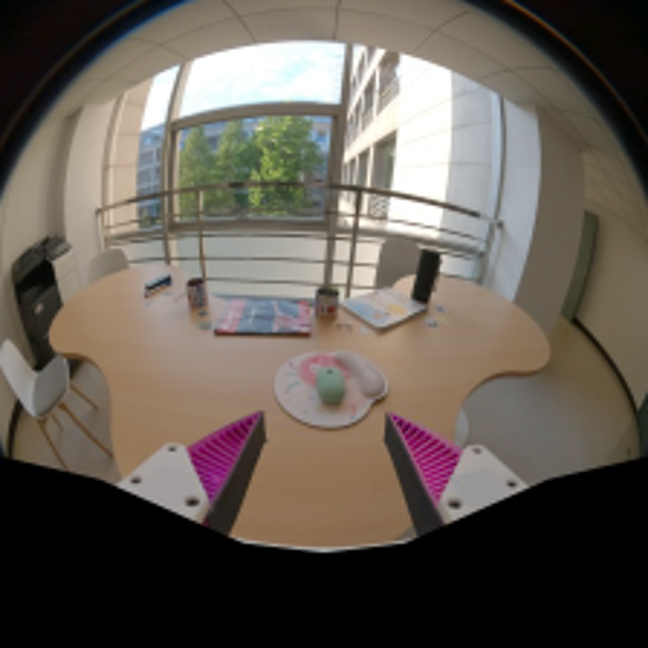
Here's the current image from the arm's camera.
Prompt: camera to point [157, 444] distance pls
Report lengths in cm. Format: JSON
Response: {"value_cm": 35.6}

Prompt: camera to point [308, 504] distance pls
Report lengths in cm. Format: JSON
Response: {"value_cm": 31.5}

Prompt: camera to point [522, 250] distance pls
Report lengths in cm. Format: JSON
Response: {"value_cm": 158.0}

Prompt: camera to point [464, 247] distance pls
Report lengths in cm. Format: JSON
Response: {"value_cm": 207.5}

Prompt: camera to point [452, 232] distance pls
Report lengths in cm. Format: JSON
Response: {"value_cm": 200.6}

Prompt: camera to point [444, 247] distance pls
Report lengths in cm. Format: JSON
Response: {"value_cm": 210.5}

